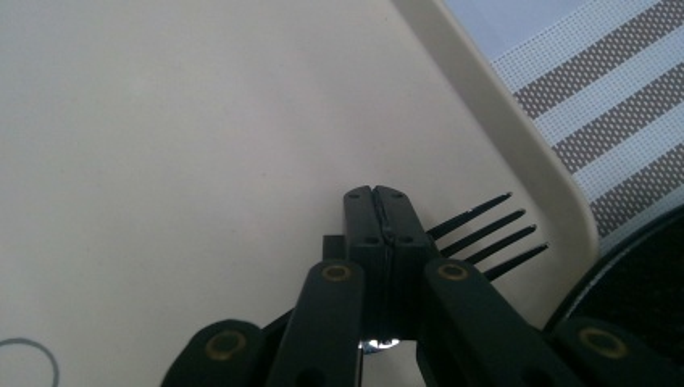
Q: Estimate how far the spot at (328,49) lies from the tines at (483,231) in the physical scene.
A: 8.1 cm
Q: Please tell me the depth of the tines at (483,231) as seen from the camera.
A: 11.3 cm
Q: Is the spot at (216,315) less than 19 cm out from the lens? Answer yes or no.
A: yes
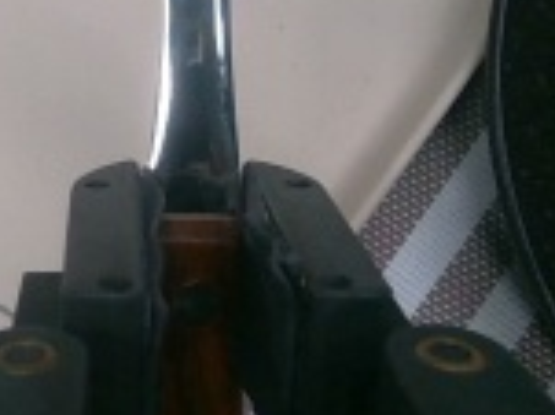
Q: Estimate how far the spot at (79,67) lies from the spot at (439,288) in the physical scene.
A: 9.9 cm
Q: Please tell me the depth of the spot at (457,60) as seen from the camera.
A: 18.8 cm
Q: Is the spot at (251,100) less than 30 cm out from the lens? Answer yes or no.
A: yes
